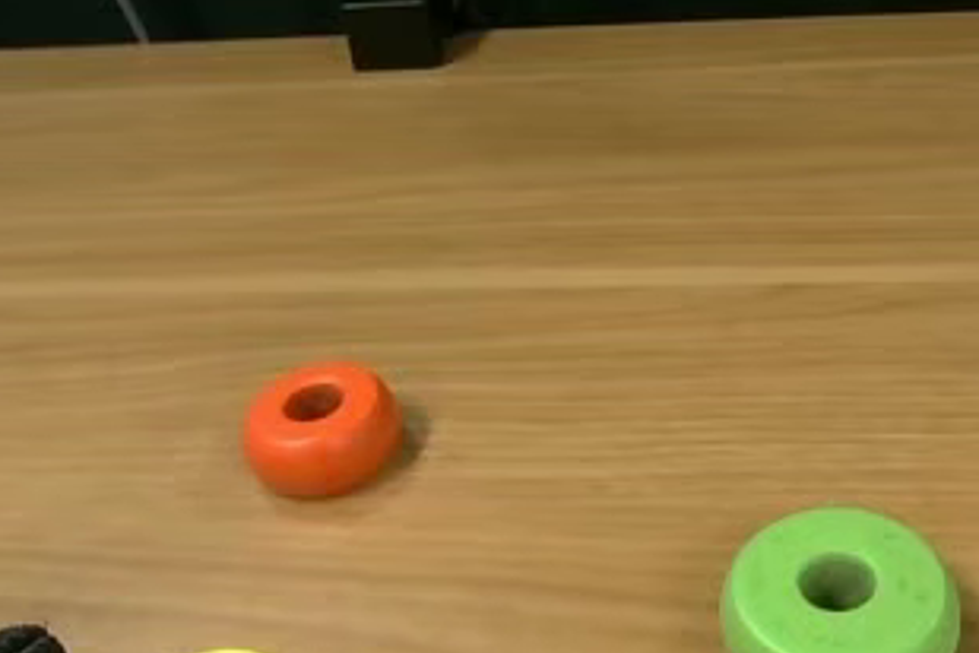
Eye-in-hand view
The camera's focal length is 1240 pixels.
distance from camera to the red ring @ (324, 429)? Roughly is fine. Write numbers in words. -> three hundred thirty-seven millimetres
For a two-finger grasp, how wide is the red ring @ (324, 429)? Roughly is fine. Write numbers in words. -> forty-one millimetres
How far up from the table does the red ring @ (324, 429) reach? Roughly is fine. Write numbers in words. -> twenty-one millimetres
